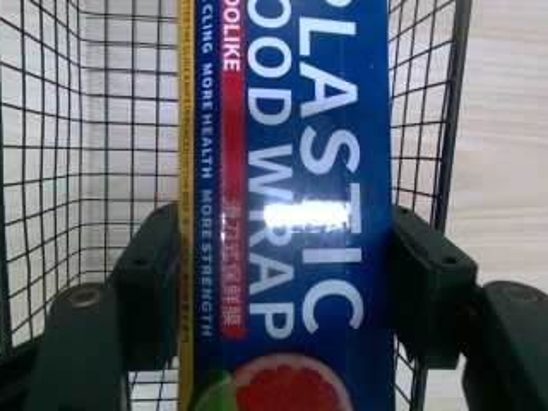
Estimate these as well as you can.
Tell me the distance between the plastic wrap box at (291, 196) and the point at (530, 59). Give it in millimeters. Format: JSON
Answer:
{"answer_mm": 213}
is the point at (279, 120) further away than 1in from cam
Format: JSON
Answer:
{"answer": true}
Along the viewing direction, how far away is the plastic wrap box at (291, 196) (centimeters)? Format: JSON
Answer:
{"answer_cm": 7.0}
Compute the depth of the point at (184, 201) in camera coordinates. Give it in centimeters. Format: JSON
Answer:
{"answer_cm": 6.9}
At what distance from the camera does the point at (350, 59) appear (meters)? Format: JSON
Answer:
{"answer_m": 0.074}
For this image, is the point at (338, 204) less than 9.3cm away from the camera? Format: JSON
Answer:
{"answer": true}
